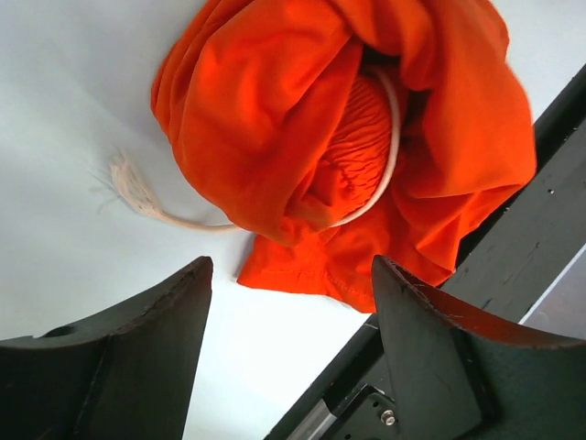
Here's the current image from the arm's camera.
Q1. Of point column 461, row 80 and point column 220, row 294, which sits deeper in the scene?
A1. point column 220, row 294

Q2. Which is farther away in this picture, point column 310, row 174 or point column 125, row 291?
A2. point column 125, row 291

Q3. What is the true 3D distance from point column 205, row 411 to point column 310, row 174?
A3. roughly 0.229 meters

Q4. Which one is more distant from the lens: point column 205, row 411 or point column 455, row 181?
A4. point column 205, row 411

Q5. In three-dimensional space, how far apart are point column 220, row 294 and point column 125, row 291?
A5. roughly 0.064 meters

